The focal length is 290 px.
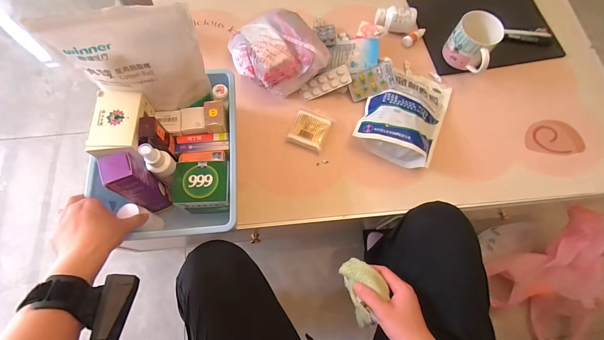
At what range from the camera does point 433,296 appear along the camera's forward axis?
411 mm

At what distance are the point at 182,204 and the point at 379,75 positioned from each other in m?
0.485

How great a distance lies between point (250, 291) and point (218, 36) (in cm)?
60.5

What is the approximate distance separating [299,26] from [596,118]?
2.296 ft

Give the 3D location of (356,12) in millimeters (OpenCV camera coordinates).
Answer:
(152, -437, 809)

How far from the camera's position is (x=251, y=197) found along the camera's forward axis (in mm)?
578

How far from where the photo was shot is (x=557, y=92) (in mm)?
737

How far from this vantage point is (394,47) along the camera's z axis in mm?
750

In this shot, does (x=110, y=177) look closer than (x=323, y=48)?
Yes

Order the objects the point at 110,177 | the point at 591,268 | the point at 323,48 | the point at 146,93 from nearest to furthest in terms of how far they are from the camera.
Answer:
the point at 110,177 → the point at 146,93 → the point at 323,48 → the point at 591,268

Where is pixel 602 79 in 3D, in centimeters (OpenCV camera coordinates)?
(73.9, -22.3, 72.0)

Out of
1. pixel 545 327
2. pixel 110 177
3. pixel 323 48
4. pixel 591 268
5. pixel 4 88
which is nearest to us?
pixel 110 177

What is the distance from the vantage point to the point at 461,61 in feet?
2.230

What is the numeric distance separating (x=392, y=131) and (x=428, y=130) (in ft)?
0.339

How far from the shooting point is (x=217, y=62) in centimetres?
70.1

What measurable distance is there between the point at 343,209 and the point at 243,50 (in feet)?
1.263

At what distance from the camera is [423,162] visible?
58.2cm

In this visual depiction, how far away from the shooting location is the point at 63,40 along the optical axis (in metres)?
0.385

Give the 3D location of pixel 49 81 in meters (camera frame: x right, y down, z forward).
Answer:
(-0.942, -0.330, 1.075)

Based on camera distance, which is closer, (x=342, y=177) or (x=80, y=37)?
(x=80, y=37)

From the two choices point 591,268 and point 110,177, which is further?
point 591,268

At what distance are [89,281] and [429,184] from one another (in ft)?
1.998

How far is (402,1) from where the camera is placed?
794 millimetres
